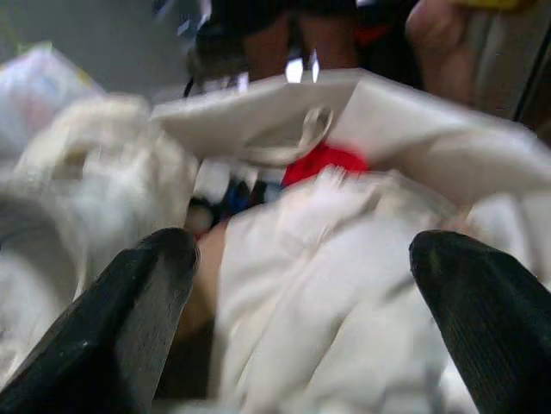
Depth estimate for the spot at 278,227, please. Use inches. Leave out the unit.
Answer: 10.5
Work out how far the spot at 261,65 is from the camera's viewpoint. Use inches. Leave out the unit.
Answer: 37.5
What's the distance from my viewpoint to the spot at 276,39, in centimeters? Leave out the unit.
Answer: 89.5
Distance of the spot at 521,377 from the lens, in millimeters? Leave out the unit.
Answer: 62
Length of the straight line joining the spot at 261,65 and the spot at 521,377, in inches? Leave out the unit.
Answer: 38.7
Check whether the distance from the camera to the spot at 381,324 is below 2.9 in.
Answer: no
